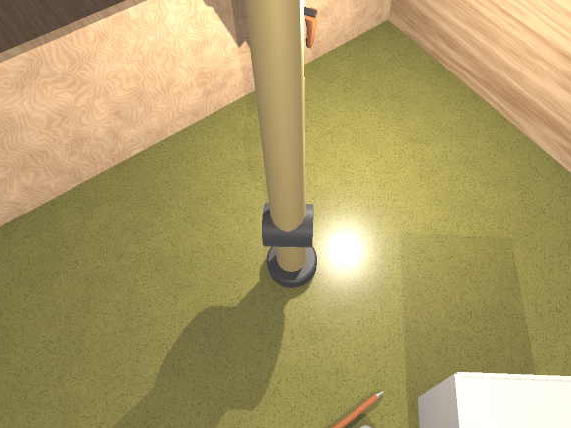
> For the log: distance between the pen at (351,417) and pixel (264,0)?
Around 63.9 cm.
> How far does the camera sit from the pen at (351,417)?
Around 76.3 cm.
> How far away from the viewer does pixel (239,1) sit?
Around 90.9 cm.
> From where the camera sits, does pixel (252,213) lie nearer than pixel (536,380)?
No.
